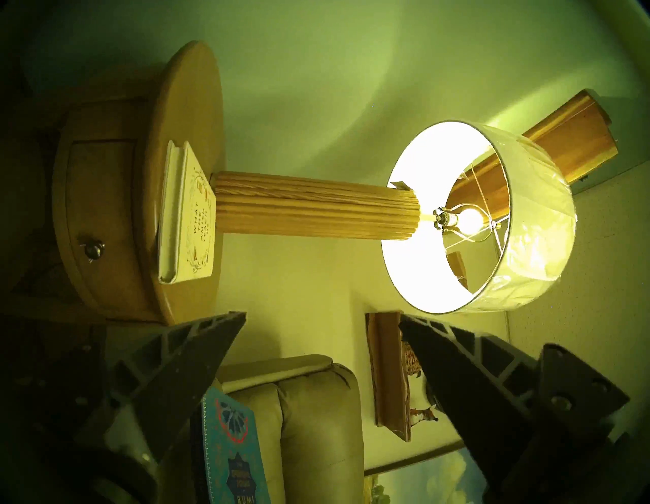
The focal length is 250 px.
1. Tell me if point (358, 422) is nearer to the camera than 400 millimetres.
nope
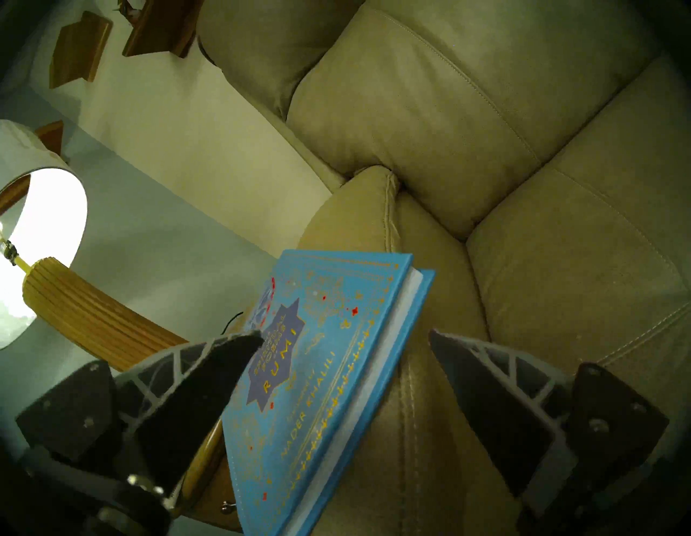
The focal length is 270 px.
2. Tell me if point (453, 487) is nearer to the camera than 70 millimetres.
nope
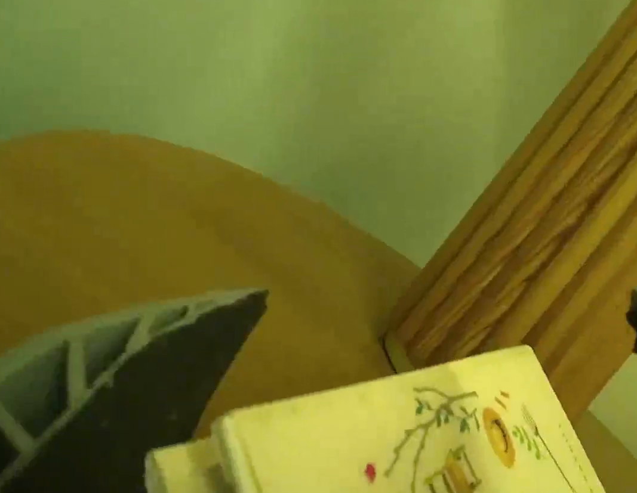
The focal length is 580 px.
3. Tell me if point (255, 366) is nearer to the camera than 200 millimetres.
nope
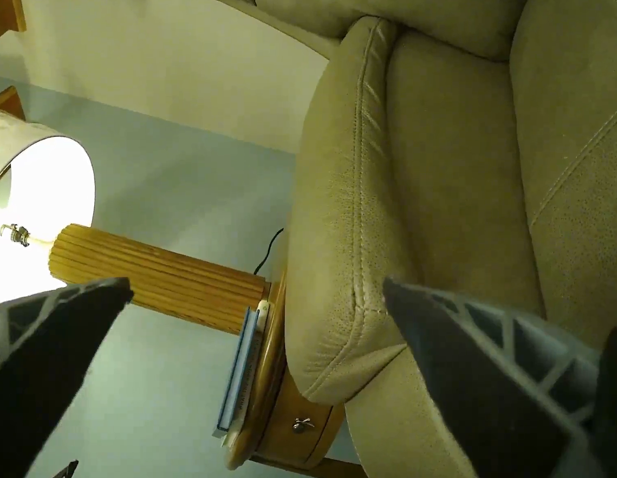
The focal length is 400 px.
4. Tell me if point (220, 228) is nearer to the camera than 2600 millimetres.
yep
